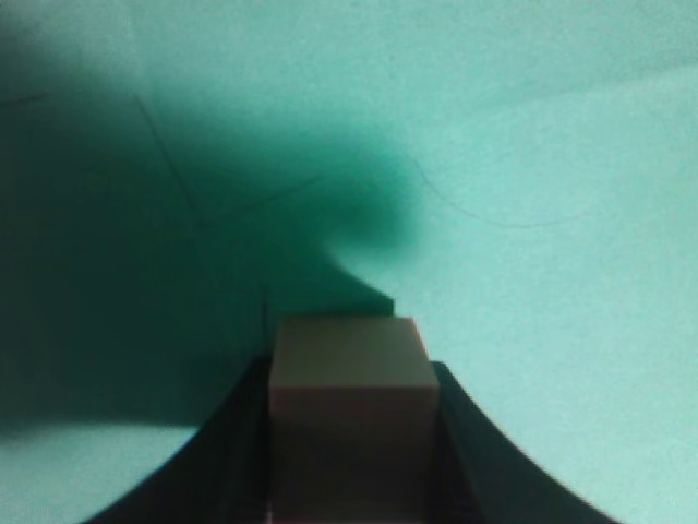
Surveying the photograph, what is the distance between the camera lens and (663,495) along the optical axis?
16.1cm

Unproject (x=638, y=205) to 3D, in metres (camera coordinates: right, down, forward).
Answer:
(0.073, -0.009, 0.137)

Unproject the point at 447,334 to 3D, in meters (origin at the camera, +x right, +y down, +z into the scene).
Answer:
(0.024, 0.023, 0.132)

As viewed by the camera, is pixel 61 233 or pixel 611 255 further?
pixel 611 255

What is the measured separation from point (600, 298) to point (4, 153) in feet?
0.458

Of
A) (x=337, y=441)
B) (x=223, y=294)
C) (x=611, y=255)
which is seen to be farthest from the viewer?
(x=611, y=255)

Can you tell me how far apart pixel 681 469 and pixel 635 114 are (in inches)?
4.21

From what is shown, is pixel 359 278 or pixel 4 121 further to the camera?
pixel 359 278

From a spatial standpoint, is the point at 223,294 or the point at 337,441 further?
the point at 223,294

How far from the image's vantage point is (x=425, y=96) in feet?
0.381

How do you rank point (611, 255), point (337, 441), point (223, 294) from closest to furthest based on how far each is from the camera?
point (337, 441)
point (223, 294)
point (611, 255)

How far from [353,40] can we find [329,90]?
11 millimetres

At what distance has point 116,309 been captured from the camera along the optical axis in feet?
0.370

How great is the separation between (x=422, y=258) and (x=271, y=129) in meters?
0.045

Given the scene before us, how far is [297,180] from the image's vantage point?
0.374ft

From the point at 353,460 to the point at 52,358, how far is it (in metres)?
0.066

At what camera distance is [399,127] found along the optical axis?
0.116 meters

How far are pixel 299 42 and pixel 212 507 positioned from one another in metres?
0.083

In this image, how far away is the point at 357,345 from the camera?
109 mm

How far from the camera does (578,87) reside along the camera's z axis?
124mm

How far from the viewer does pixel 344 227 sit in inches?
4.68

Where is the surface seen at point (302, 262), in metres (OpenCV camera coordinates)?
(-0.011, 0.005, 0.119)

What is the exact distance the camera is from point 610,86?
4.98 inches
